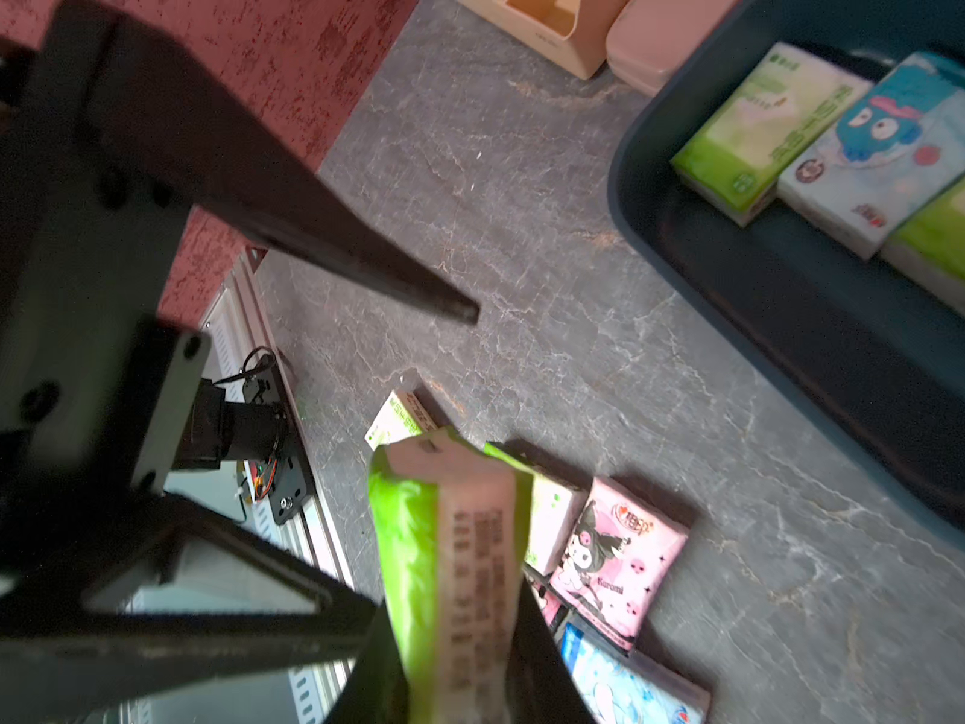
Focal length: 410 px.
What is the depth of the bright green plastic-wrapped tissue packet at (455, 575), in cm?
6.7
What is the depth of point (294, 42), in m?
0.51
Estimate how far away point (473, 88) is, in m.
0.40
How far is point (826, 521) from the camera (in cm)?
20.2
